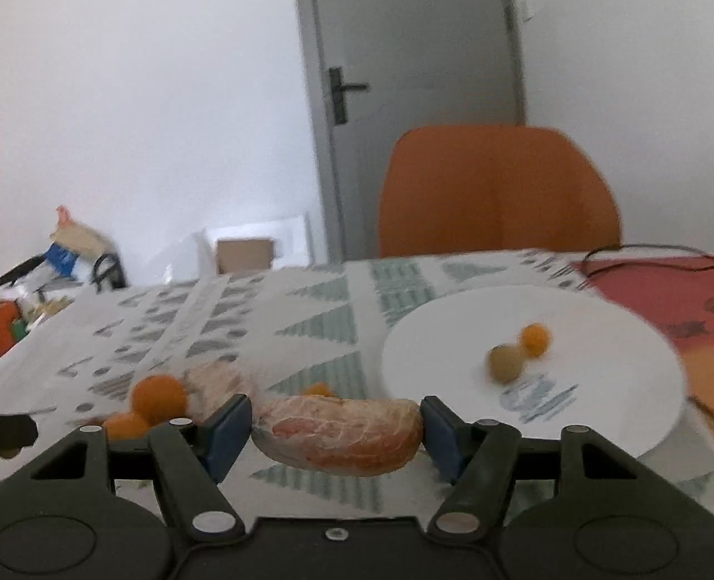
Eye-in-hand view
depth margin the point at (558, 195) over the point at (368, 425) ... 0.617 m
estimated 3D distance, the point at (368, 425) to the point at (135, 321) ... 0.415 m
farther of the point at (680, 400) and the point at (135, 321) ... the point at (135, 321)
measured depth of the point at (282, 172) ... 1.669 m
camera depth of the point at (483, 72) ... 1.502 m
straight-line distance the point at (282, 172) to the point at (407, 54) ... 0.718 m
range to the point at (407, 54) ... 1.475 m
